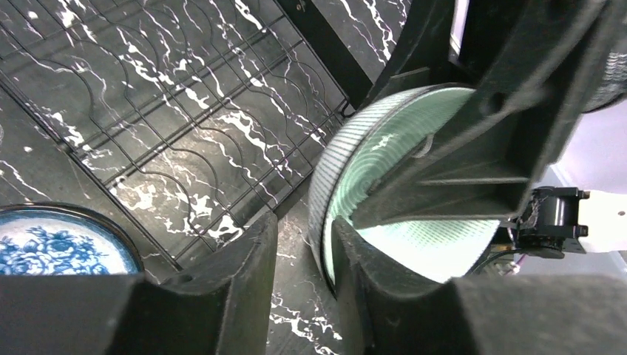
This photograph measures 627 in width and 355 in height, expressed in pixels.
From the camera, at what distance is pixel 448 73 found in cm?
15.1

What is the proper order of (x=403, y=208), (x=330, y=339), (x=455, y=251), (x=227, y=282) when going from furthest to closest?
(x=330, y=339)
(x=455, y=251)
(x=403, y=208)
(x=227, y=282)

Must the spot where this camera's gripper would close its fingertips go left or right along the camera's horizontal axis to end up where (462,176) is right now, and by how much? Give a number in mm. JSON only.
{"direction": "right", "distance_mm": 70}

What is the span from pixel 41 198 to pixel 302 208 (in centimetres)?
25.0

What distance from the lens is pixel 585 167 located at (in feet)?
2.139

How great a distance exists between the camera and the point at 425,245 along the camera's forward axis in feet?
0.554

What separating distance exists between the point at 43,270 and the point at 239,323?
0.242 m

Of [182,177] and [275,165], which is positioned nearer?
[182,177]

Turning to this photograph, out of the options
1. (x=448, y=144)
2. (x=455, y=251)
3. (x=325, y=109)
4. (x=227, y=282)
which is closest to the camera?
(x=227, y=282)

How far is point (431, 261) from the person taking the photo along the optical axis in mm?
168

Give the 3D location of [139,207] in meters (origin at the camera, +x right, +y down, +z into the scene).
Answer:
(-0.162, 0.026, 0.306)

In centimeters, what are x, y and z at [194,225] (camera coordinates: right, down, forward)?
(-11.6, 4.6, 32.5)

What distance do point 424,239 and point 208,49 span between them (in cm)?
31.5

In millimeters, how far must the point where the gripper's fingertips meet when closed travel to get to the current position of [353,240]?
46

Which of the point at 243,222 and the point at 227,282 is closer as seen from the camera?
the point at 227,282

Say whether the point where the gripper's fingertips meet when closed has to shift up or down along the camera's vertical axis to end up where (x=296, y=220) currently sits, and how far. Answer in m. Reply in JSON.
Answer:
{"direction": "down", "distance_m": 0.029}

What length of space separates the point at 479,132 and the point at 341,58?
286 mm

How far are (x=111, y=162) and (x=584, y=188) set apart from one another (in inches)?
34.09

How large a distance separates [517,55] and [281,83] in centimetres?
31.6

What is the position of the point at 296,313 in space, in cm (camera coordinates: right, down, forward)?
(-1.2, 15.0, 36.0)

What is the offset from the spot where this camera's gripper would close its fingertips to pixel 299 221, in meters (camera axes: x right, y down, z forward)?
(-0.008, 0.030, 0.228)

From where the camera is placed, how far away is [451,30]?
0.146m

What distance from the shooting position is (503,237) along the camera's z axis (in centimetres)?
45.8

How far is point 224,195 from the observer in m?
0.344

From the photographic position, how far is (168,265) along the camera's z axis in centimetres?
30.9

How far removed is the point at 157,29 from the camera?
0.338 m

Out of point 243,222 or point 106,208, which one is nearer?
point 106,208
